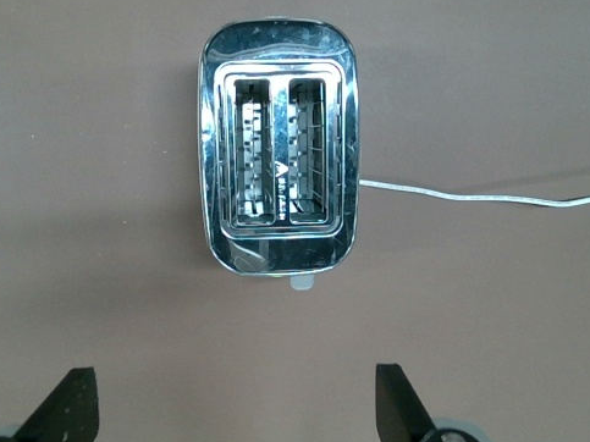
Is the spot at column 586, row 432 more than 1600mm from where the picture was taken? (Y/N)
N.
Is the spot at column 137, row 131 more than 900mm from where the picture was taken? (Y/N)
N.
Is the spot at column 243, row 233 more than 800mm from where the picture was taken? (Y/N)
N.
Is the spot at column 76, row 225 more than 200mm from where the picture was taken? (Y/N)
Y.
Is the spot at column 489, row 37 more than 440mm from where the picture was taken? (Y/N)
Y.
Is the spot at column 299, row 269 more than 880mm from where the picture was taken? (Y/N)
N.
